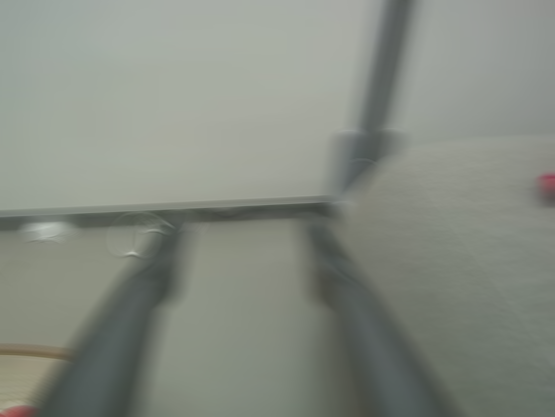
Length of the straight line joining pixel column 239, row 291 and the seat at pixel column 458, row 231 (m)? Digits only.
0.431
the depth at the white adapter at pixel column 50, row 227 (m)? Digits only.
0.636
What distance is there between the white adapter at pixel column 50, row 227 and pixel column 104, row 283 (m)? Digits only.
0.244
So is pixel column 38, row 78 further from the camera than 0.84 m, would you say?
no
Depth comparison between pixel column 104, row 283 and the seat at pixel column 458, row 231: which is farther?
pixel column 104, row 283
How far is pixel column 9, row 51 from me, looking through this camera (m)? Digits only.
0.412
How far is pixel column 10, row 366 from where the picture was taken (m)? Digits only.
0.298
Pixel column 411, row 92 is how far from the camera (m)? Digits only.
0.541
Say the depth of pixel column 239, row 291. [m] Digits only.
0.552
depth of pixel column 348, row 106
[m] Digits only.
0.545
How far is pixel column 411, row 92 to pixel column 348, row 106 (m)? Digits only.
0.117
